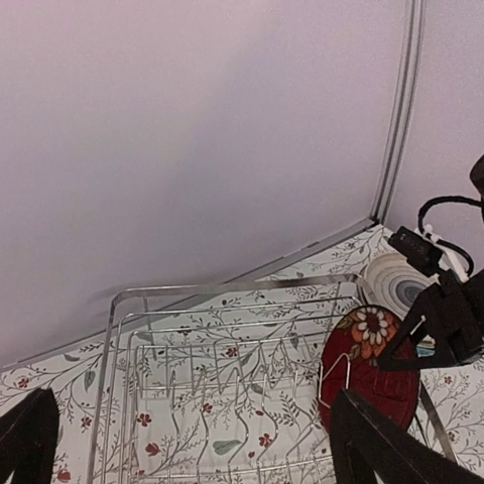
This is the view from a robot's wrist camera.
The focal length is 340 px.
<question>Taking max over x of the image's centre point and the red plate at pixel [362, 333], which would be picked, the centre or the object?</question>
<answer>The object</answer>
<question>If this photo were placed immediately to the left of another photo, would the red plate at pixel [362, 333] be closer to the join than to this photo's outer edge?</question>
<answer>Yes</answer>
